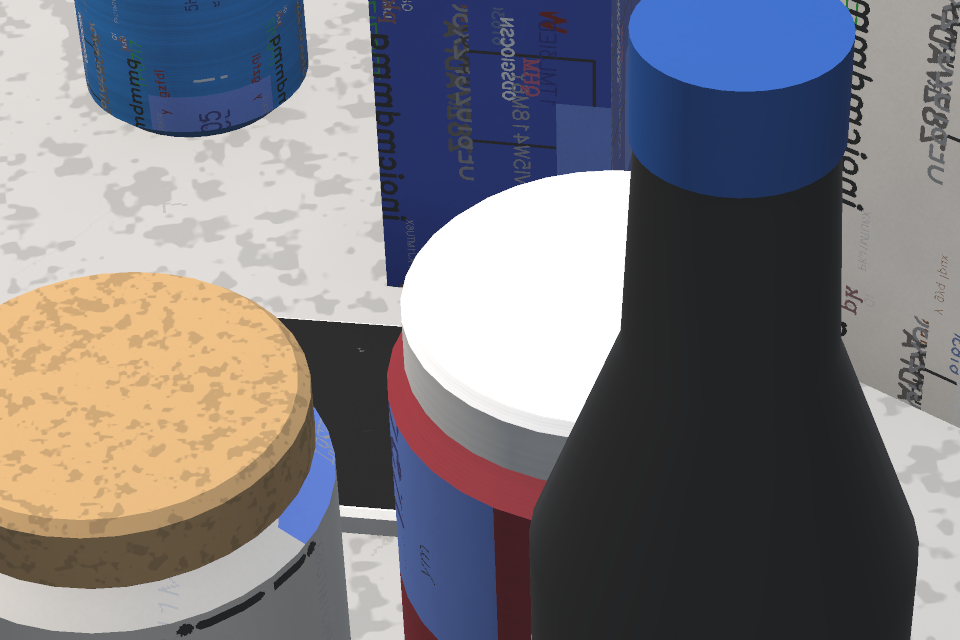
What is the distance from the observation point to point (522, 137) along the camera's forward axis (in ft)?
2.129

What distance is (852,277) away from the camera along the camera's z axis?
634 mm

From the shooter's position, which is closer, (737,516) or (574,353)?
(737,516)

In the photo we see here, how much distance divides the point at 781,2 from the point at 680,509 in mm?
75

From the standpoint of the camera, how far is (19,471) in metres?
0.424

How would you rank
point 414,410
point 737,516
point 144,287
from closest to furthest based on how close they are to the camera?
point 737,516 < point 144,287 < point 414,410

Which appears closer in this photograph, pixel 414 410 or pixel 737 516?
pixel 737 516

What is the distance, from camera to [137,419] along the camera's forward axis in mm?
433

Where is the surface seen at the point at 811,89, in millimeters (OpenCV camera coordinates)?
(43, -30, 346)

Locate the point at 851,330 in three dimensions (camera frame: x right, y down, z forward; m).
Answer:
(0.089, 0.003, 0.644)

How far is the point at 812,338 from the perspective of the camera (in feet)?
1.227

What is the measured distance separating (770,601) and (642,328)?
0.147 feet

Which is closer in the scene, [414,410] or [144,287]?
[144,287]

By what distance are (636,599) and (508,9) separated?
262 mm

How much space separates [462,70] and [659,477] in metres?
0.271

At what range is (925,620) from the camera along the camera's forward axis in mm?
590

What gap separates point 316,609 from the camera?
0.450m

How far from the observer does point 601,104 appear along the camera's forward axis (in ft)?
2.094

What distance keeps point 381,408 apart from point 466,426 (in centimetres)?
16.6

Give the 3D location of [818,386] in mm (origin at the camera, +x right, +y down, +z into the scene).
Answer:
(48, 9, 380)

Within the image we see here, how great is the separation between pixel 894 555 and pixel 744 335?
0.052 metres

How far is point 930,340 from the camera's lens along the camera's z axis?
0.628 meters

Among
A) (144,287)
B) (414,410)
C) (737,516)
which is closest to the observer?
(737,516)
